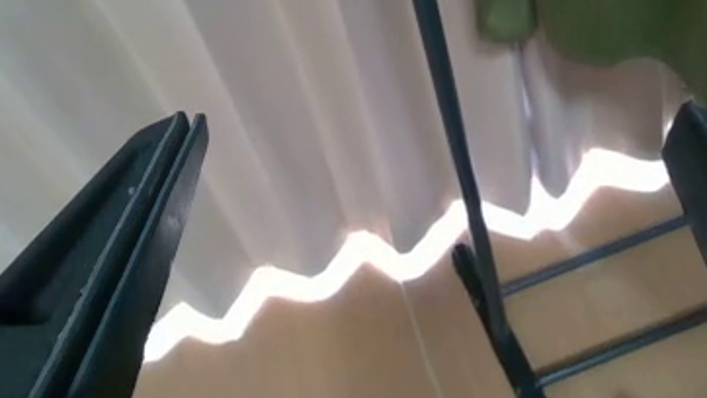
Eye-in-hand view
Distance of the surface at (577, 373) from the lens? Roughly 948 mm.
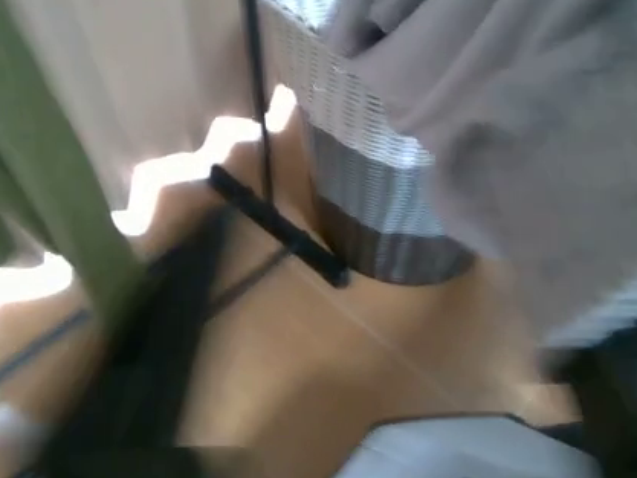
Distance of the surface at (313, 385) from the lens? Roughly 847 mm.
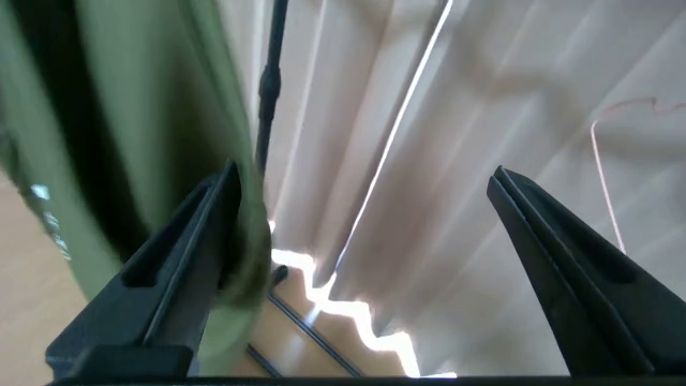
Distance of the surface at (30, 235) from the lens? Roughly 1168 mm.
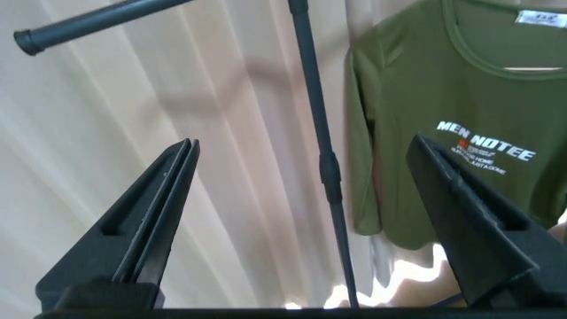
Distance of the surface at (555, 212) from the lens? Roughly 474 mm.
